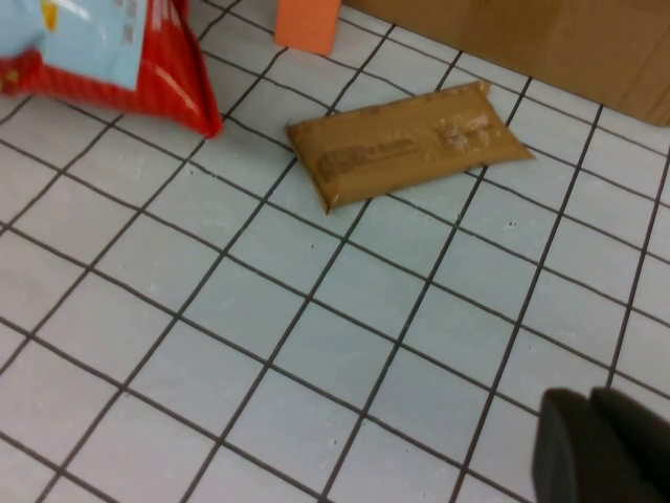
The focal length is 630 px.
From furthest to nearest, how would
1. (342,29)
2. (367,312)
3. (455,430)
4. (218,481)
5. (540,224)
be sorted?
(342,29), (540,224), (367,312), (455,430), (218,481)

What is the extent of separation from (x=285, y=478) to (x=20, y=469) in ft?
0.33

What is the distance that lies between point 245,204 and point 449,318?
0.386 ft

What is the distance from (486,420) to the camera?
0.28 m

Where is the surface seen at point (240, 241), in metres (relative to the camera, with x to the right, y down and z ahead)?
(-0.046, -0.012, 0.313)

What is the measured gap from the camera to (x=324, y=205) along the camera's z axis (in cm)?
32.5

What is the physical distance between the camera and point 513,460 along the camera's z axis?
272 millimetres

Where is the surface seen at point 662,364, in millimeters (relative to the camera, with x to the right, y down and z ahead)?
(158, 47, 307)

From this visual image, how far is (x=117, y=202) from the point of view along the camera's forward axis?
1.040 feet

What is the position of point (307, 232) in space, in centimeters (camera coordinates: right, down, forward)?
(-1.3, -1.7, 32.2)

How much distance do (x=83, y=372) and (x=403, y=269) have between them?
6.07 inches

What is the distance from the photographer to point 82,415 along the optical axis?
0.850 feet

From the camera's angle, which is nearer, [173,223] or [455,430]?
[455,430]

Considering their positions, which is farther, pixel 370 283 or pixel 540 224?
pixel 540 224

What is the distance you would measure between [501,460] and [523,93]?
23.4 cm

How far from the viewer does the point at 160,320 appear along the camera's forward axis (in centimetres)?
28.6

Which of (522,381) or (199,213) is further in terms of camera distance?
(199,213)

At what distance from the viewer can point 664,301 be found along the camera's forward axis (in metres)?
0.33

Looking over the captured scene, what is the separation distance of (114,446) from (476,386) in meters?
0.16

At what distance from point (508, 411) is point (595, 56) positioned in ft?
0.73

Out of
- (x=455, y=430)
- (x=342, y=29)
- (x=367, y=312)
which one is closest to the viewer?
(x=455, y=430)

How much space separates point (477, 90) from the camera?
371 millimetres

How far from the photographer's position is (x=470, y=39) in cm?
40.3
